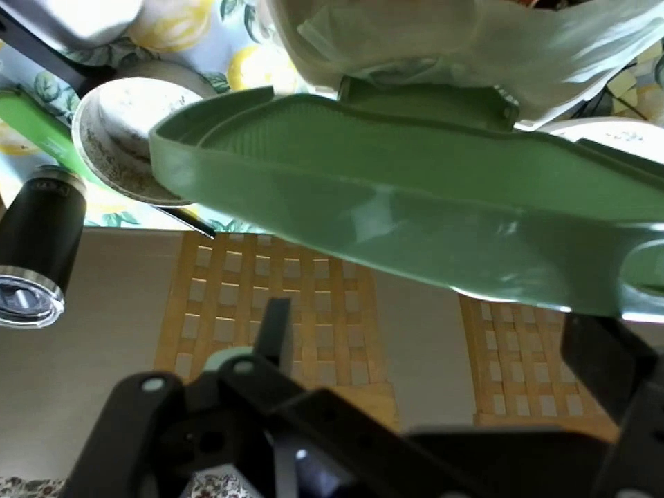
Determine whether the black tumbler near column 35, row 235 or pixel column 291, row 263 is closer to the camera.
the black tumbler near column 35, row 235
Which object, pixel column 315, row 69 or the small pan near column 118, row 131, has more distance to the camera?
the small pan near column 118, row 131
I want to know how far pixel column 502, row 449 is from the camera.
~0.091 m
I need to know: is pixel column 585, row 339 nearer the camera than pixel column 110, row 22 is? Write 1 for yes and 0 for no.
1
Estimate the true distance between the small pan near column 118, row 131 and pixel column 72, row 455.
~1.015 m
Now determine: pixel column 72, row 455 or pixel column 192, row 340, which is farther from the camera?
pixel column 72, row 455
